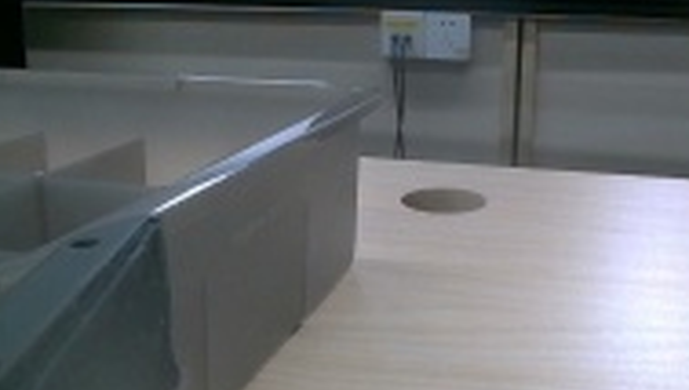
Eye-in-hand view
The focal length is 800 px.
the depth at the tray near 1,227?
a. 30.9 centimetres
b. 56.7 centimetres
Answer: a.
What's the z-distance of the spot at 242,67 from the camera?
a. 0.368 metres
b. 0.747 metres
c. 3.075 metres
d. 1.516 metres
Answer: d.
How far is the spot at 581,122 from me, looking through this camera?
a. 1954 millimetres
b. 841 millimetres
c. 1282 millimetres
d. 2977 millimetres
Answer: c.
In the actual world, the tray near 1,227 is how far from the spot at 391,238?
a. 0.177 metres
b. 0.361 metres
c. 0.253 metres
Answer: a.
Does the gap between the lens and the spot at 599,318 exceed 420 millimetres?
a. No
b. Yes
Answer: a.
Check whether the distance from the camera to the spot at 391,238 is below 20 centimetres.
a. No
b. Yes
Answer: a.
